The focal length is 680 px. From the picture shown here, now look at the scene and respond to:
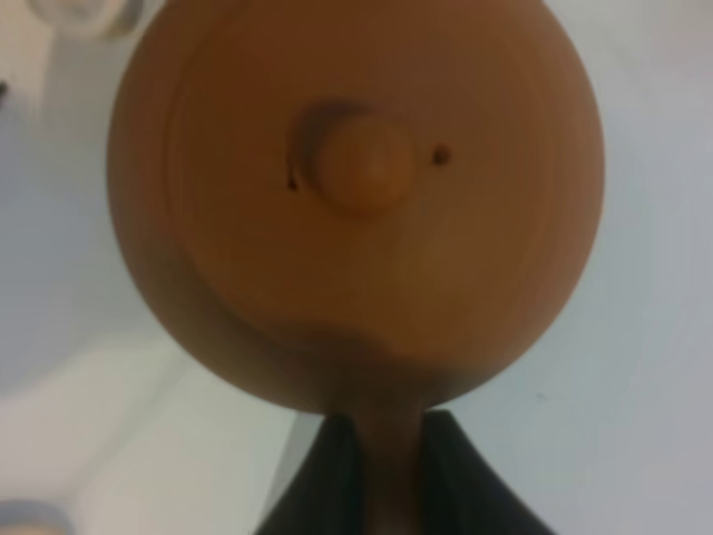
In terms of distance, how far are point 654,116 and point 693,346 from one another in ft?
0.34

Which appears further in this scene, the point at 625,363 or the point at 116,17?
the point at 625,363

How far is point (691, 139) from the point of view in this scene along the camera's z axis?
10.79 inches

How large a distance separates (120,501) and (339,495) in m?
0.20

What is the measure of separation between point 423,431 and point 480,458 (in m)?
0.01

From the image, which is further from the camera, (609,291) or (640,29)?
(609,291)

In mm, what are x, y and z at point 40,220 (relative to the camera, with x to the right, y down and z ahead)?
(-81, -13, 174)

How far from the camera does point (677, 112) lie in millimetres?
273

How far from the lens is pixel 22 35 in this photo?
5.90 inches

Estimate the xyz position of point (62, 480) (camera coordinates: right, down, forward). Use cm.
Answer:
(-9.7, 6.9, 22.4)

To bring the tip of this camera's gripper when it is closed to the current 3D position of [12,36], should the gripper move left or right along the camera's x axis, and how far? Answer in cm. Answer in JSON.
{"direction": "left", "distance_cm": 7.7}

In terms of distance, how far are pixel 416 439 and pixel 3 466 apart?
14.8 centimetres

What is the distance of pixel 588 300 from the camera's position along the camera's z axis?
0.31 meters

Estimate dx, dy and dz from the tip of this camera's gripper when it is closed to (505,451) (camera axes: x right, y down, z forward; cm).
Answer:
(7.2, 6.3, 22.6)

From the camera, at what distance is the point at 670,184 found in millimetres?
283

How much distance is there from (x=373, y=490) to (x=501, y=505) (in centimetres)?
2.5

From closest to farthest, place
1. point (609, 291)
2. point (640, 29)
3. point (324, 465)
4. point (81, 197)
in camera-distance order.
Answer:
point (324, 465) < point (81, 197) < point (640, 29) < point (609, 291)

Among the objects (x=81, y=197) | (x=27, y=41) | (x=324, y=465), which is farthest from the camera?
(x=81, y=197)

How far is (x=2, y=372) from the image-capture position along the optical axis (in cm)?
18.4

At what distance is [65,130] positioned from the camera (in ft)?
0.56

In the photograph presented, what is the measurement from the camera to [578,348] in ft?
1.05

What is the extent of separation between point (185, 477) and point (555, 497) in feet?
0.61

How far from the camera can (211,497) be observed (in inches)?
12.72

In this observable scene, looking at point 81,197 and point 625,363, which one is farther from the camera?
point 625,363

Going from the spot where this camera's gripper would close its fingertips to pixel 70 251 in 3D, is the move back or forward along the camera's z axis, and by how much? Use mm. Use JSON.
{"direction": "forward", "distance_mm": 67}

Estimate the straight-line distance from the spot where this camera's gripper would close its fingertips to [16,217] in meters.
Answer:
0.11

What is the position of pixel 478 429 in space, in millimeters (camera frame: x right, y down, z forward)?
(61, 81, 345)
